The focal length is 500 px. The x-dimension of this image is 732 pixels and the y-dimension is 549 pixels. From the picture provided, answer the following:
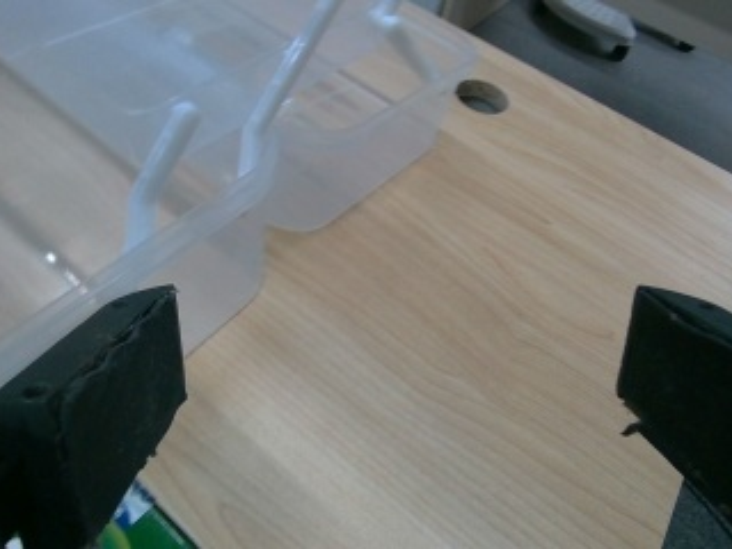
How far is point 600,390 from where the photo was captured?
0.297m

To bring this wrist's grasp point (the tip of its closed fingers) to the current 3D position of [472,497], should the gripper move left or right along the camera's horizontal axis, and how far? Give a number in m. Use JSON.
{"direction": "right", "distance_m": 0.047}

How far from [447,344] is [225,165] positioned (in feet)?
0.654

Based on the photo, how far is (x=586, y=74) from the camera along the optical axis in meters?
1.604

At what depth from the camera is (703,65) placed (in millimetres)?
1776

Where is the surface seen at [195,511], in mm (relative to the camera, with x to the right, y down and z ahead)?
(-78, 108, 225)

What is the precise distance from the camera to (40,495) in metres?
0.059

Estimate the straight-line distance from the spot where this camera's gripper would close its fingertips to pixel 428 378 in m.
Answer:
0.180

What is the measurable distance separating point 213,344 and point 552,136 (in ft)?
1.093

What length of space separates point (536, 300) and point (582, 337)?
0.036 meters

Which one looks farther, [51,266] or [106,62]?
[106,62]

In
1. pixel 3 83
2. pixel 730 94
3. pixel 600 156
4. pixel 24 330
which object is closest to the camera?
pixel 24 330

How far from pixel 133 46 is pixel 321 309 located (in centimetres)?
29.8

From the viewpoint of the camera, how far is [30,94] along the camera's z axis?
0.362m

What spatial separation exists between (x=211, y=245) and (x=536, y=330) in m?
0.203

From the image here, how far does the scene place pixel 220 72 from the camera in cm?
41.1

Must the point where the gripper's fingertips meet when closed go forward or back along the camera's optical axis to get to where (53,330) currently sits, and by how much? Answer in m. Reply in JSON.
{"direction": "forward", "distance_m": 0.051}

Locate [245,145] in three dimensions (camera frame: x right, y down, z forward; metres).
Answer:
(-0.052, -0.056, 0.216)

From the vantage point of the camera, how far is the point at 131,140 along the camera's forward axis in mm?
353

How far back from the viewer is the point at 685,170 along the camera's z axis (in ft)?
1.421

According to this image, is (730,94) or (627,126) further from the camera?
(730,94)

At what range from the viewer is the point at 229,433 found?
0.810 feet

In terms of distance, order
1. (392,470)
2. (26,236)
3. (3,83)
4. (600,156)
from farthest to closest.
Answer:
(600,156)
(3,83)
(26,236)
(392,470)

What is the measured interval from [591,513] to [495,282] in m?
0.142

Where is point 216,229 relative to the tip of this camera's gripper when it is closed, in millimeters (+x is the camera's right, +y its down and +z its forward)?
(-69, -25, 93)

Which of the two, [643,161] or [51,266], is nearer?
[51,266]

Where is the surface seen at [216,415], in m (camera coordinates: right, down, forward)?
(-0.076, 0.071, 0.251)
